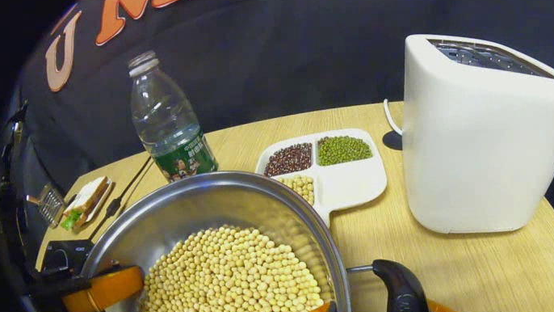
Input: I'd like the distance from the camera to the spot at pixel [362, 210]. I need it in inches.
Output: 9.4 in
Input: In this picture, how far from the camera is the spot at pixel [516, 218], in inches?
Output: 5.2 in
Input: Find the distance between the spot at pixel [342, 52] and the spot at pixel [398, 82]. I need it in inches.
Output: 5.5 in
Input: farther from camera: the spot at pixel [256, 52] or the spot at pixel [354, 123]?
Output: the spot at pixel [256, 52]
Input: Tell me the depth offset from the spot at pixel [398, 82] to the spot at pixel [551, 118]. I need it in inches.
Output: -15.3 in
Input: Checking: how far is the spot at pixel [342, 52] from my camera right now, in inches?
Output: 18.3 in
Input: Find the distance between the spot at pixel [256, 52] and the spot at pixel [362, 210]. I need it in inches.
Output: 16.4 in
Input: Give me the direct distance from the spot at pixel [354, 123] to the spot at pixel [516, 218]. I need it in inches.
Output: 12.4 in
